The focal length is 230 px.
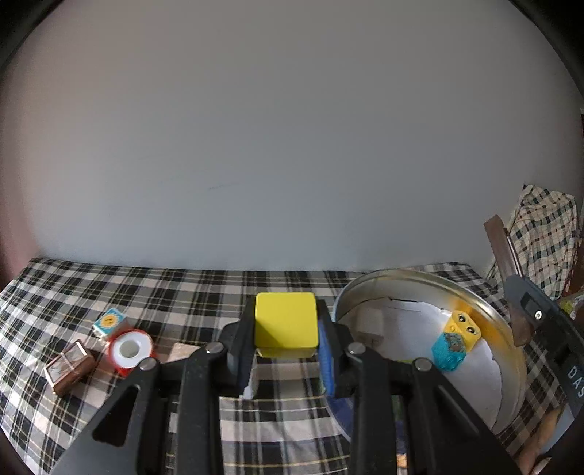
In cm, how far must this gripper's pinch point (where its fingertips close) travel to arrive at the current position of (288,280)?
23.2

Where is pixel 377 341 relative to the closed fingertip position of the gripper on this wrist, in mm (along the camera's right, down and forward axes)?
(107, 72, 98)

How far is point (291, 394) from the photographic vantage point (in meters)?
0.184

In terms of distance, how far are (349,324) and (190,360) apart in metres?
0.228

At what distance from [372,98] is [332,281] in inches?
12.16

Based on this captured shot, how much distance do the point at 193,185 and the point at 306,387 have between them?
0.302 m

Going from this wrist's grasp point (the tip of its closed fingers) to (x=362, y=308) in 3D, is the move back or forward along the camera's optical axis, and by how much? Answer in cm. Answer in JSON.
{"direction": "forward", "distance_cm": 13.8}

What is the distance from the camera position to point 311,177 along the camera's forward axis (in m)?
0.321

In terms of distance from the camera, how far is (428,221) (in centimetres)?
38.5

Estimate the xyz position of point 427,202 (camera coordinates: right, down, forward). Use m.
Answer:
(0.276, -0.093, 0.365)

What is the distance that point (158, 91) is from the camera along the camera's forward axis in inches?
8.91

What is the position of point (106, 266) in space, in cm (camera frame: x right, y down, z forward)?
(-34.2, 3.0, 32.4)

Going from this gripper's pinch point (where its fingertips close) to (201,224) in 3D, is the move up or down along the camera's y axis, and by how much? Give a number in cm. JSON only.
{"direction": "up", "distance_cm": 7.4}

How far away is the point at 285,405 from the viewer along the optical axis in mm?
173

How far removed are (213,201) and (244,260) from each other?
0.110 meters

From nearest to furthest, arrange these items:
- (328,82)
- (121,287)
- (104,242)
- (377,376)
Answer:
1. (377,376)
2. (328,82)
3. (121,287)
4. (104,242)

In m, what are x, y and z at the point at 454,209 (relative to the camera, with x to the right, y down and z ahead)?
(0.371, -0.088, 0.381)

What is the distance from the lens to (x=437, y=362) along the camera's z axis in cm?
20.0

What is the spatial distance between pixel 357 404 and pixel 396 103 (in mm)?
392

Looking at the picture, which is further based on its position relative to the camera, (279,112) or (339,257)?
(339,257)

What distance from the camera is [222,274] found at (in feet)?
1.169

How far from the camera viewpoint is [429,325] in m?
0.268

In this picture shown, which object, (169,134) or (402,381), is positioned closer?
(402,381)

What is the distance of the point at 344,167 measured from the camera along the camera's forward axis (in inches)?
12.54

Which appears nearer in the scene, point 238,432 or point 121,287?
point 238,432

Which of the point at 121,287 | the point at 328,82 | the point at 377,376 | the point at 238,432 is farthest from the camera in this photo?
the point at 121,287

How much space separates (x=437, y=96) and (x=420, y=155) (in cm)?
13.0
